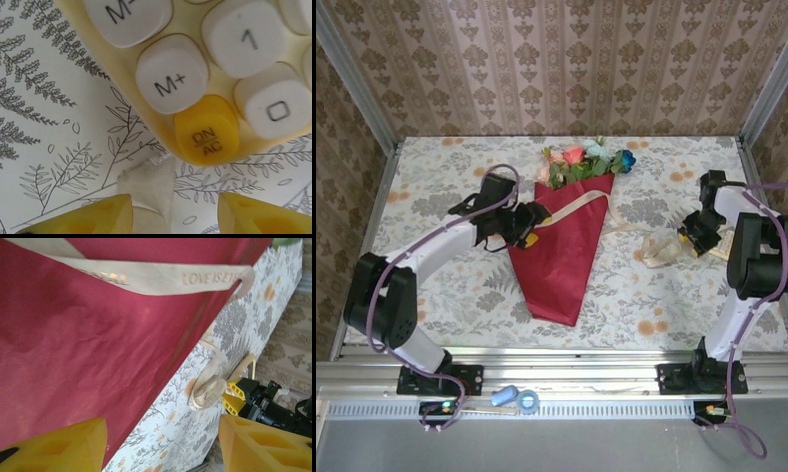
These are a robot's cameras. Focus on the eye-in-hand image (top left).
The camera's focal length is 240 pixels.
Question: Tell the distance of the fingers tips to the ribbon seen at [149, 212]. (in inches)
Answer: Approximately 0.8 in

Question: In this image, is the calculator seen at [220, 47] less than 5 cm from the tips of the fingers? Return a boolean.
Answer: False

